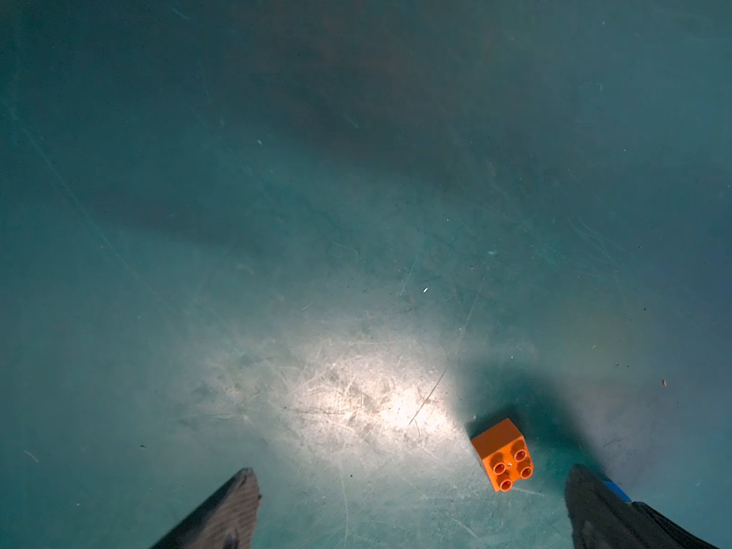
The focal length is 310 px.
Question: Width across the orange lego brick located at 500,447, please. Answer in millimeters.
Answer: 31

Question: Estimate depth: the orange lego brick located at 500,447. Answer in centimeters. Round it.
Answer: 20

